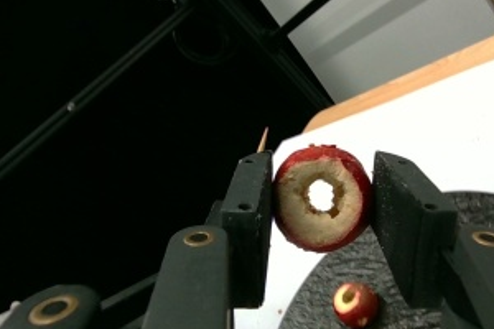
width across the smaller red fruit near (354, 305) ... 30 mm
